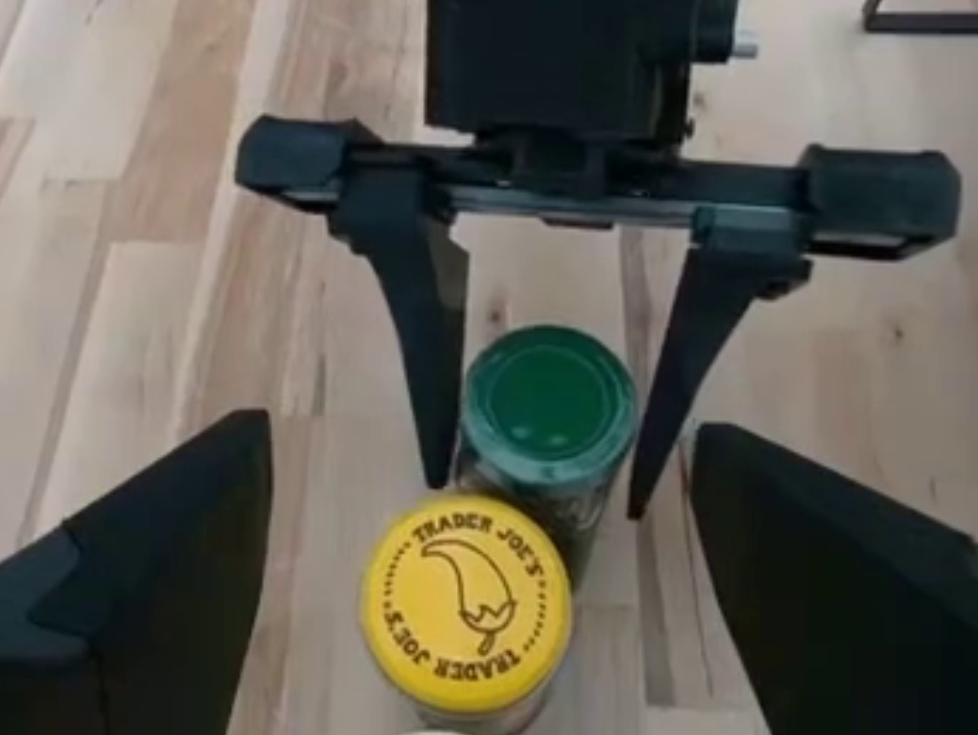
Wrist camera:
width across the lid at pixel (464, 586): 0.05 m
